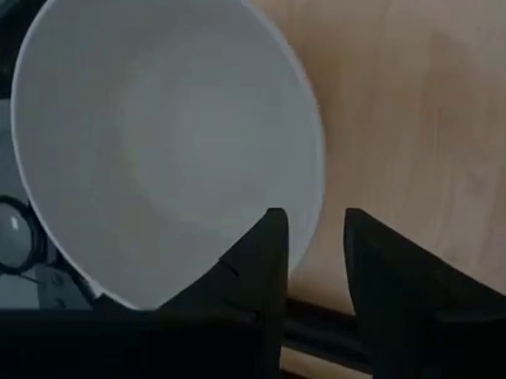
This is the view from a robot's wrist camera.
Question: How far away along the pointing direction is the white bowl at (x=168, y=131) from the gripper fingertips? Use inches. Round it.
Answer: ~6 inches

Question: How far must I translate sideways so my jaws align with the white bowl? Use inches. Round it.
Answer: left by 3 inches

